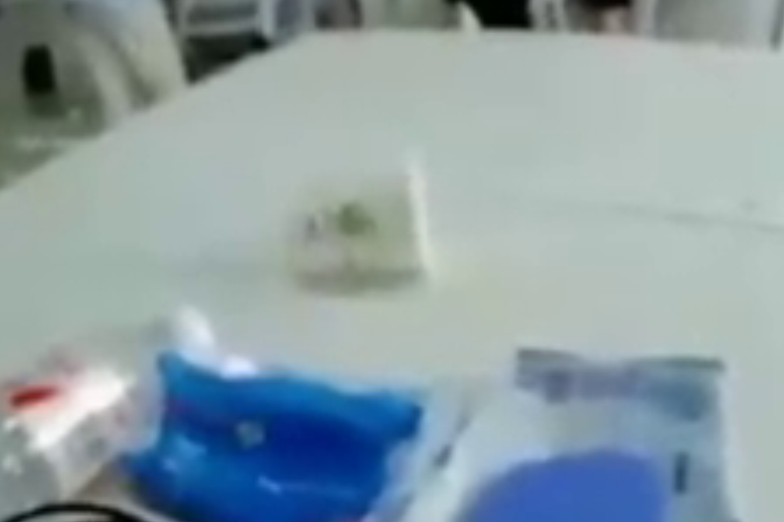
To be horizontally centred in the photo, the blue packet located at (274, 446) would need to move right.
In this shot, the vertical image direction of the blue packet located at (274, 446) with respect to the small packet located at (358, 225) is down.
